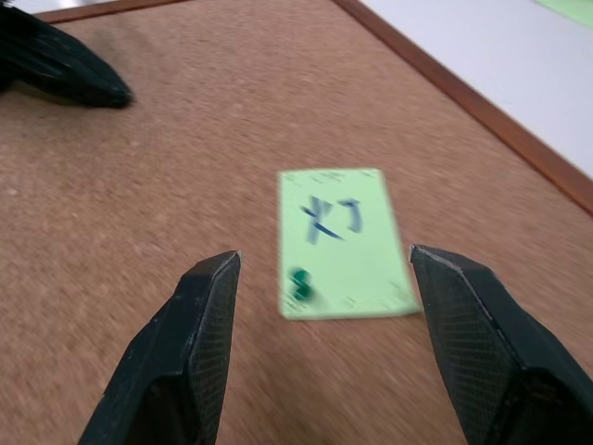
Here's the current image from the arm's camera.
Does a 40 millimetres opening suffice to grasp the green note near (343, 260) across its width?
no
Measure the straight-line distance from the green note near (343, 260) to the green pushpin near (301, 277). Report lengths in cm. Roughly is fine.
Looks like 2 centimetres.
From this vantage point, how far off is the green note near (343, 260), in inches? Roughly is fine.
Roughly 6 inches from the viewpoint.
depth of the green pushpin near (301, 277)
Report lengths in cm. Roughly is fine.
It's 14 centimetres away.
